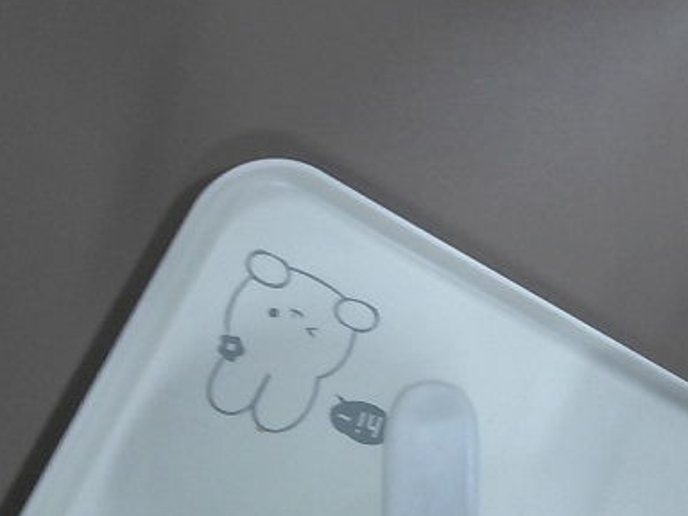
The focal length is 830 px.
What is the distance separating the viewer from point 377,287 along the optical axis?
34.3 centimetres

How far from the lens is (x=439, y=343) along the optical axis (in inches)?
13.89

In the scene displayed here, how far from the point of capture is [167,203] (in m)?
0.32

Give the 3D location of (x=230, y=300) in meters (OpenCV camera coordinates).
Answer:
(-0.044, 0.016, 0.326)

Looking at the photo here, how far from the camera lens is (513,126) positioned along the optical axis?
355 mm

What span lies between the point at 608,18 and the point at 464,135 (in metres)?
0.09

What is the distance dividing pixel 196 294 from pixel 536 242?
14.8 cm

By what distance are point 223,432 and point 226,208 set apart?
88 mm

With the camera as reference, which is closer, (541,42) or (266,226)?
(266,226)

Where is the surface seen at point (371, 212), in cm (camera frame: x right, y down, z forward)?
(1.1, -1.9, 33.9)

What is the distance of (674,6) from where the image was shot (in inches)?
14.69

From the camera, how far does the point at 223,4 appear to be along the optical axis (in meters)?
0.32

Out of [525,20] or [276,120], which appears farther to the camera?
[525,20]

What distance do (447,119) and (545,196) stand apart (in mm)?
57

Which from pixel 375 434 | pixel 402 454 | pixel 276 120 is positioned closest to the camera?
pixel 402 454

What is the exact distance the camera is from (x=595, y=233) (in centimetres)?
37.1

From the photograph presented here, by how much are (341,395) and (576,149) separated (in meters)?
0.15

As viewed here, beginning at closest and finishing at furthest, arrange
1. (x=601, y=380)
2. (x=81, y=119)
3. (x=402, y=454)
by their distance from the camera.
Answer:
(x=402, y=454), (x=81, y=119), (x=601, y=380)

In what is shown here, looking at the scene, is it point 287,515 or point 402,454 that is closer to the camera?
point 402,454

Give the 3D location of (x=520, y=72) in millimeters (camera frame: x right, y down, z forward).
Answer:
(76, -79, 354)

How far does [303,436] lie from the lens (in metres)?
0.34

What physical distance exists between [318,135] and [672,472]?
0.764 ft

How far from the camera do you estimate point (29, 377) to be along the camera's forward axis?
0.31 metres
